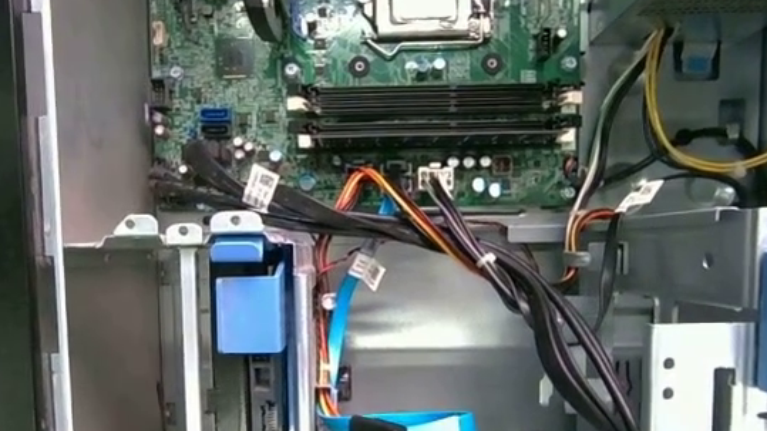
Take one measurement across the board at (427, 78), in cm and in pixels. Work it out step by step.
Physical size ≈ 23.9 cm
Edges: (155, 78), (579, 78)
Size in the image = 579 - 155 = 424 px
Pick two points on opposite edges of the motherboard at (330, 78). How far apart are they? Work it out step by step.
Physical size ≈ 24.1 cm
Edges: (152, 78), (579, 78)
Size in the image = 579 - 152 = 427 px
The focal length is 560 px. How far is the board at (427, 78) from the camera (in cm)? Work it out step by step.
Depth = focal length · physical size / size in the image = 560 · 23.9 / 424 = 31.6 cm
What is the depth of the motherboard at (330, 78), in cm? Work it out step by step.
Depth = focal length · physical size / size in the image = 560 · 24.1 / 427 = 31.6 cm
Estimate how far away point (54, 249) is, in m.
0.180
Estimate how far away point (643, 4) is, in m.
0.272
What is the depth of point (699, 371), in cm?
18.2
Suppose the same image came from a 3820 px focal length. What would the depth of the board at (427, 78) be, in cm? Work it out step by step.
Depth = focal length · physical size / size in the image = 3820 · 23.9 / 424 = 215.3 cm
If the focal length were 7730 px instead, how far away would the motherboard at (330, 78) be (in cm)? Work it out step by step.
Depth = focal length · physical size / size in the image = 7730 · 24.1 / 427 = 436.3 cm
